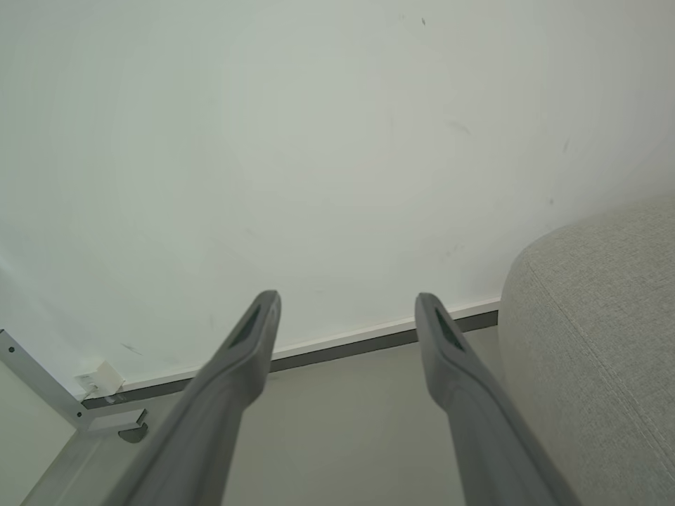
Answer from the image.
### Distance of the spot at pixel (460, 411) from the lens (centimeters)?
Roughly 7.1 cm.

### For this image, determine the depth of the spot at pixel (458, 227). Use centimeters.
Roughly 64.6 cm.

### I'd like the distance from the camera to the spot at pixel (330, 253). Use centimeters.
Roughly 70.0 cm.

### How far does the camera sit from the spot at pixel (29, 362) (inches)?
Roughly 29.4 in.

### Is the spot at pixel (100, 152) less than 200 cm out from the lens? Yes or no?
Yes.

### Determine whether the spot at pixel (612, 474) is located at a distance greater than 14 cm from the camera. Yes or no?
Yes.

